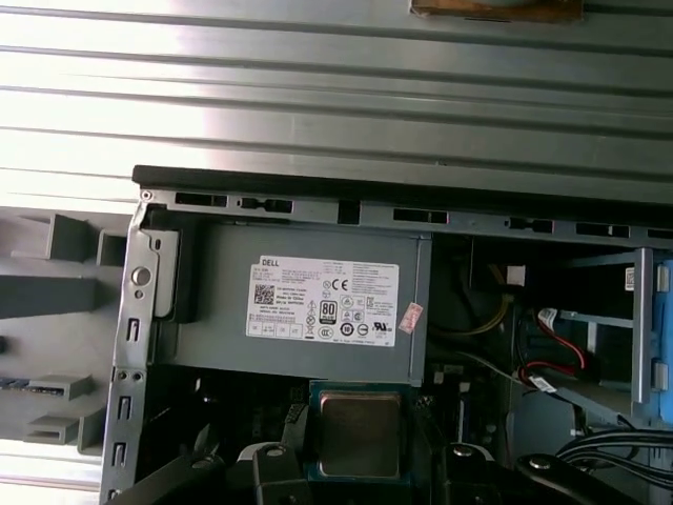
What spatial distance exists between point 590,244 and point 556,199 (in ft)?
0.099

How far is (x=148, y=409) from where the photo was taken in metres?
0.215

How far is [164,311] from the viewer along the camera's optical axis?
0.680 feet

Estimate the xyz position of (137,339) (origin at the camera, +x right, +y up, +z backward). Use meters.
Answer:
(-0.098, -0.040, -0.205)

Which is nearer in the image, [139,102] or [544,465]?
[544,465]

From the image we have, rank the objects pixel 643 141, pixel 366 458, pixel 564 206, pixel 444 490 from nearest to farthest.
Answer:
pixel 444 490
pixel 366 458
pixel 564 206
pixel 643 141

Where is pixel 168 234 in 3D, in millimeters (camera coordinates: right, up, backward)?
(-84, 12, -209)

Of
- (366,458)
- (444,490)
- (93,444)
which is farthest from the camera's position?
(93,444)

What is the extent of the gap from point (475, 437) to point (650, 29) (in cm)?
40.2

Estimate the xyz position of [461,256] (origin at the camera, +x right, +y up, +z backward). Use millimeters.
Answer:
(111, 2, -366)

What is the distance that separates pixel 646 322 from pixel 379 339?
0.134 m

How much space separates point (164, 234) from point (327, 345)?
10.0cm

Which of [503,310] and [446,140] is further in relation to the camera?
[446,140]

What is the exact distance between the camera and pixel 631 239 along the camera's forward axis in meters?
0.207

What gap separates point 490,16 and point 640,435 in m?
0.366

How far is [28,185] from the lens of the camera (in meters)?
0.391

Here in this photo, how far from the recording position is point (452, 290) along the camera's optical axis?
36.6 centimetres

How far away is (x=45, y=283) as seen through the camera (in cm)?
31.2

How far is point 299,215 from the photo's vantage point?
21.1 cm

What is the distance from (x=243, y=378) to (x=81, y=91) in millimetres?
314

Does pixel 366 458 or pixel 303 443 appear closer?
pixel 303 443

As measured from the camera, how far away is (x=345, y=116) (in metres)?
0.387

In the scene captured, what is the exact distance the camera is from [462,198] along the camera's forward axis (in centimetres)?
20.7
